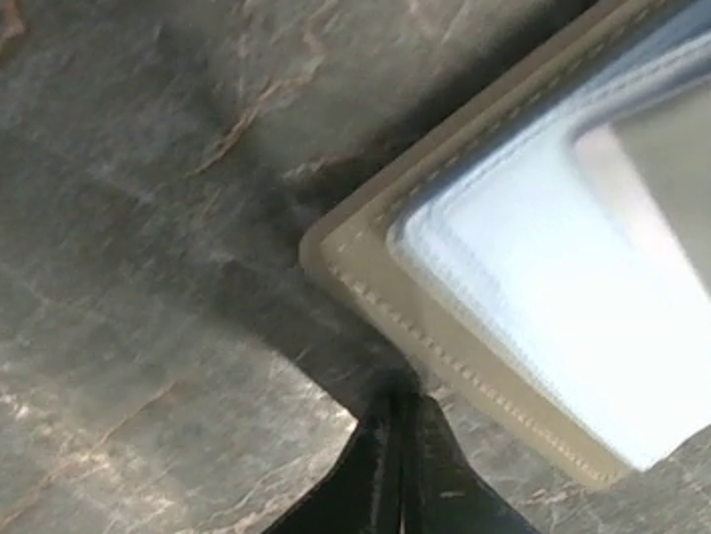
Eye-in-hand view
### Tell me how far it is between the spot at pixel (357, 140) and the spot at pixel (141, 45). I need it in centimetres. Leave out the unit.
3

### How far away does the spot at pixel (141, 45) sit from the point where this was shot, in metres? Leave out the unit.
0.09

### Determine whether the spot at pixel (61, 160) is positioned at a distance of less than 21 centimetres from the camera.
Yes.

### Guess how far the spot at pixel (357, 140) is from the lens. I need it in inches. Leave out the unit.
4

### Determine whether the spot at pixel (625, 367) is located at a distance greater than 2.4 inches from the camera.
Yes.

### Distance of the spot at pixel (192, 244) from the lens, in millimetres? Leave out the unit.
114

